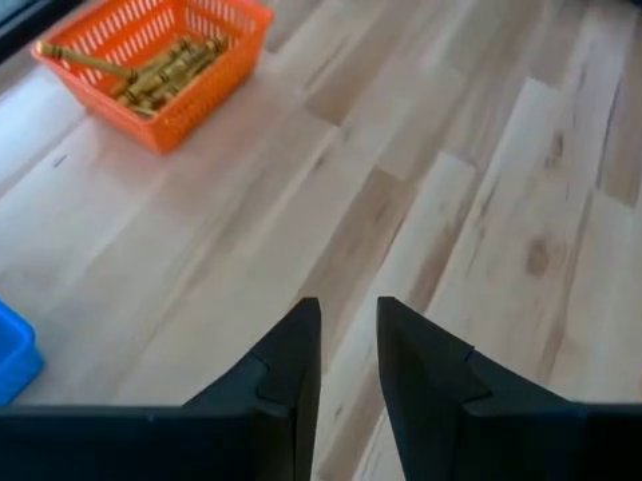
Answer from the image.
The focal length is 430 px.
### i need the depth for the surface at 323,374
28.8 cm, roughly.

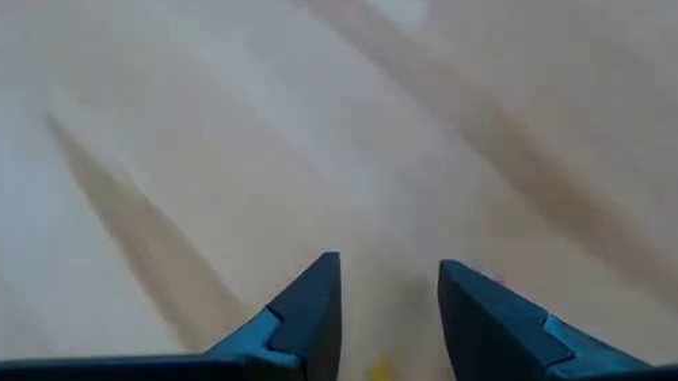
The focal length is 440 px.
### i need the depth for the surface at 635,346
9.8 cm, roughly.

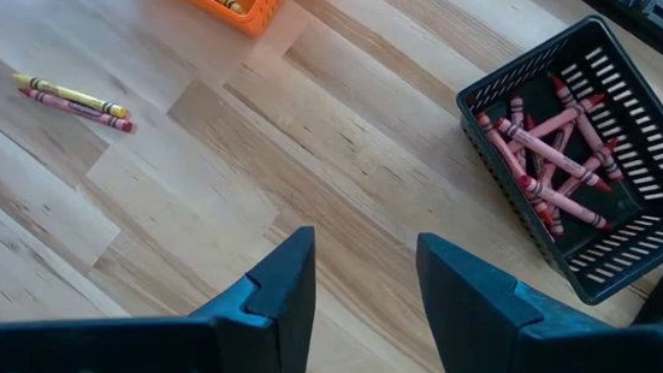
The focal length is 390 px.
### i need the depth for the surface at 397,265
29.0 cm, roughly.

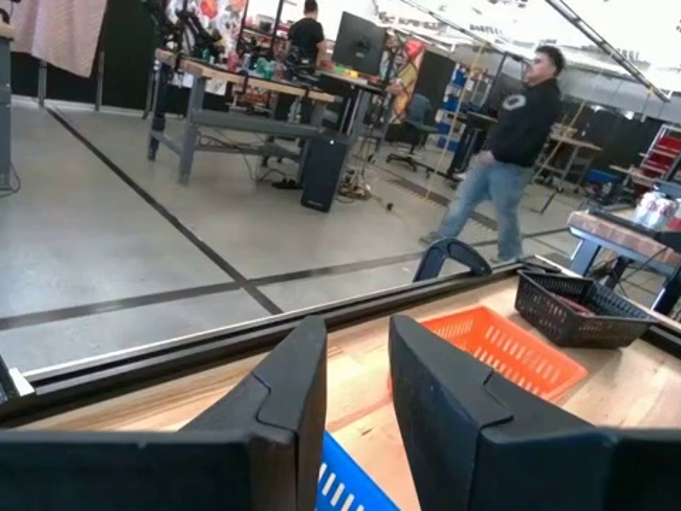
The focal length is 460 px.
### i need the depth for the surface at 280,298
230.3 cm, roughly.

